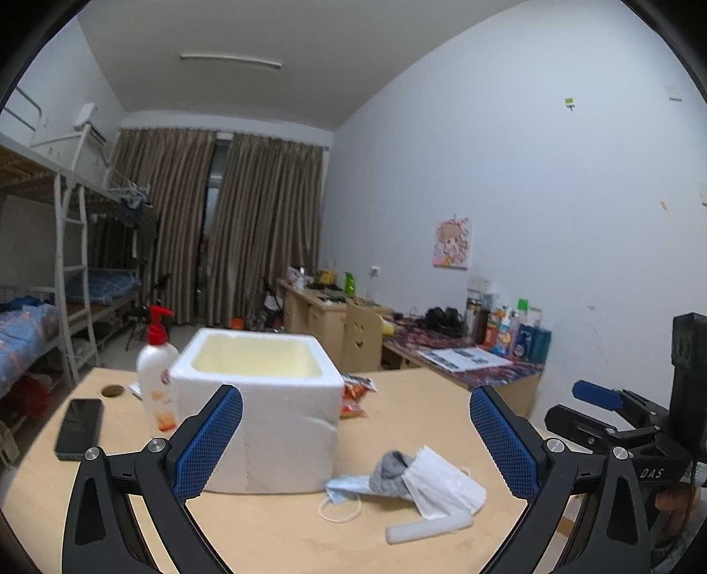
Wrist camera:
What's the camera depth reading for the pump bottle at (155, 384)? Round it. Answer in a sentence.
Answer: The pump bottle at (155, 384) appears at a camera distance of 1 ft.
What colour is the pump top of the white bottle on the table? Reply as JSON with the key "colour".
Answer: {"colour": "red"}
Along the camera's optical axis, how much farther is point (374, 212) than point (397, 199)? Round it. Answer in a sentence.
Answer: Relative to point (397, 199), point (374, 212) is further back by 1 ft.
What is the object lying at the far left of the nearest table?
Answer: It is a black smartphone.
what is distance of point (439, 210) to the camera
Round it. Answer in a sentence.
Answer: The camera sees point (439, 210) at a depth of 5 ft.
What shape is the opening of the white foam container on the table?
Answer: Rectangular with rounded corners
how much further back is point (237, 309) compared to the pale blue mask at (349, 488)
Round it. Answer in a sentence.
Answer: Point (237, 309) is more remote from the camera than the pale blue mask at (349, 488) by 10 ft.
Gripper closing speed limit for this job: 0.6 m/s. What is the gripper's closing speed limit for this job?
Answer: 0.6 m/s
